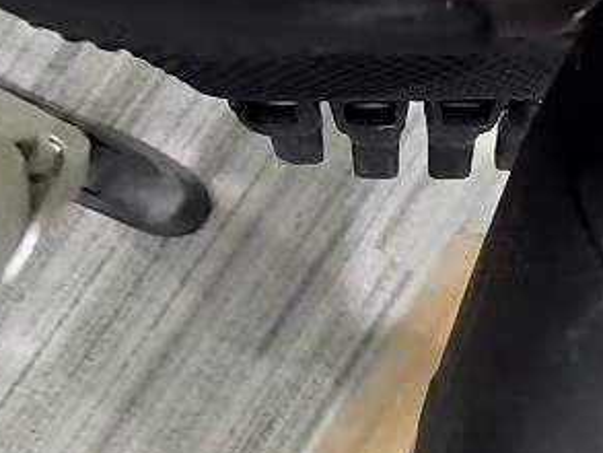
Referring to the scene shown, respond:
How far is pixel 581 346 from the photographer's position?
6.1cm

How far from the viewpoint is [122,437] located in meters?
0.597

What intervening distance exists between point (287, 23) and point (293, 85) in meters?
0.040

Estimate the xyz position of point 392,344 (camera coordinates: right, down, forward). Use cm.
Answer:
(9.0, 11.6, 60.9)

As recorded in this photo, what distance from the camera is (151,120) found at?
1.850ft

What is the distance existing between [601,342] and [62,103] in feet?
1.805

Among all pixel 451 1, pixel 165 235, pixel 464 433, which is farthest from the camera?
pixel 165 235

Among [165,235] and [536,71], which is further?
[165,235]

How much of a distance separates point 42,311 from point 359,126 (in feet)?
1.518

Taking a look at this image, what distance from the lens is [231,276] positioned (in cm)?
59.1

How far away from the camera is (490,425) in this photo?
0.239ft

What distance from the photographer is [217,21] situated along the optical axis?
0.215 feet

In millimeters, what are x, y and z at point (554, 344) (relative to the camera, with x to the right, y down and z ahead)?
(27, 13, 63)

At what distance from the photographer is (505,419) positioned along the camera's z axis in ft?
0.232

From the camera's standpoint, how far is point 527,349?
66mm

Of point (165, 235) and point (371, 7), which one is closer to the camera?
point (371, 7)

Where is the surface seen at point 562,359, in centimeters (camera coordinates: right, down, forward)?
(2.8, 1.4, 6.3)

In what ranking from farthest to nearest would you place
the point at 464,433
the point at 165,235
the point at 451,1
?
the point at 165,235, the point at 464,433, the point at 451,1

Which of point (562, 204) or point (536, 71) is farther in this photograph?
point (536, 71)

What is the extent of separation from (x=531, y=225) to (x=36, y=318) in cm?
56.8

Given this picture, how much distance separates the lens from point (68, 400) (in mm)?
587

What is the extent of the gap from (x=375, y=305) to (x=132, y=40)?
0.563m

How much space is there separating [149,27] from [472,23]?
3.3cm
